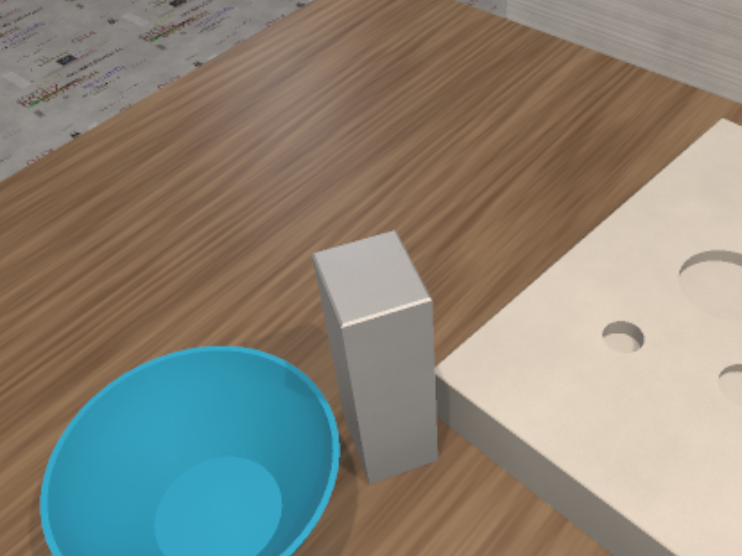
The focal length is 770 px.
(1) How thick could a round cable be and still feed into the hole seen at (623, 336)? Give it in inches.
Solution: About 0.6 inches
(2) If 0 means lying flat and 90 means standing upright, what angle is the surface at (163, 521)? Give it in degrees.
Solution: About 2°
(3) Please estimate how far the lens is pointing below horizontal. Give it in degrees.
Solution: About 46°
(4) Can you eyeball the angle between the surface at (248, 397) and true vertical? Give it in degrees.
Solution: About 33°
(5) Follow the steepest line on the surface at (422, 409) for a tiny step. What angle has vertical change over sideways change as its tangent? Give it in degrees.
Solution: About 90°
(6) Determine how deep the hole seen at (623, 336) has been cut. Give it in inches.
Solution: About 0.3 inches
